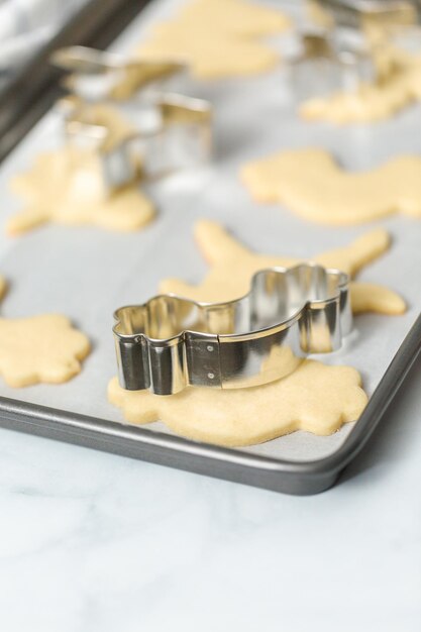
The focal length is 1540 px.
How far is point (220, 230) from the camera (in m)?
0.66
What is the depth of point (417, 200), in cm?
66.9
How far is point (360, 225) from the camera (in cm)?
66.7
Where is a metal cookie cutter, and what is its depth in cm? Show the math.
Pixel: (232, 332)
Edges: (117, 360), (349, 304)
Apparent size = sqrt((349 - 117)**2 + (360 - 304)**2) = 239 px
Actual size ~ 8.8 cm
Distance from the camera = focal length * actual size / apparent size = 1540 * 8.8 / 239 = 56.7 cm
